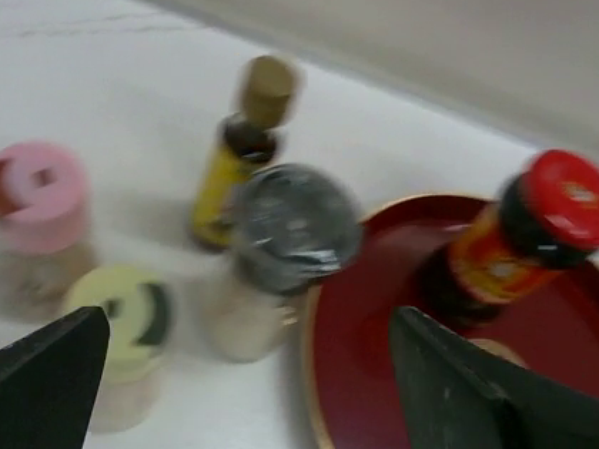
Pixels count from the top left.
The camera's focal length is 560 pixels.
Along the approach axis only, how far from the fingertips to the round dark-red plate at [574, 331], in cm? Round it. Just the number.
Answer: 15
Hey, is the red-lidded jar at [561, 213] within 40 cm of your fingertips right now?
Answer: yes
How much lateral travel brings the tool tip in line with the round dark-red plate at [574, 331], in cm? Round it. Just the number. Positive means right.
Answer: 25
